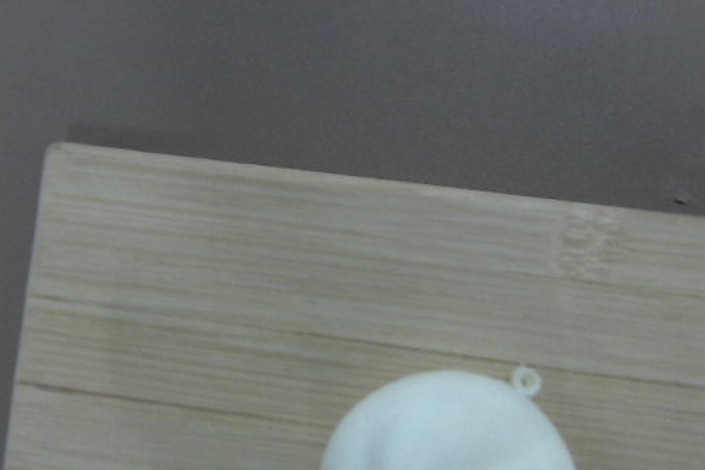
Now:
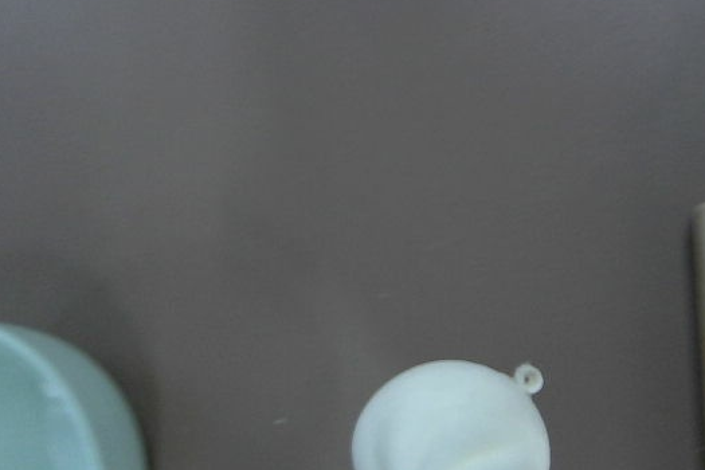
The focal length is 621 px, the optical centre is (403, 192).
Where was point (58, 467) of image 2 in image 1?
out of view
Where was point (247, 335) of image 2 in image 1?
out of view
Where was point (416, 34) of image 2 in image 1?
out of view
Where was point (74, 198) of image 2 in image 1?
out of view
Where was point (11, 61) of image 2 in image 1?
out of view
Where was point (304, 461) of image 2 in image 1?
out of view
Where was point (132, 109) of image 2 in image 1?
out of view
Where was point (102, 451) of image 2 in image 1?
out of view
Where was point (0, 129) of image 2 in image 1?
out of view
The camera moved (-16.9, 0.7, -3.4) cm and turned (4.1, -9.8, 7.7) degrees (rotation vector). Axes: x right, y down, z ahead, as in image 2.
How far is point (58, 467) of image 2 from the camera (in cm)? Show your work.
Same point in image 1: out of view, so can't triangulate
Depth ≈ 26.4 cm
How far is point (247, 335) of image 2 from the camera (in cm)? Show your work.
Same point in image 1: out of view, so can't triangulate
Depth ≈ 26.2 cm
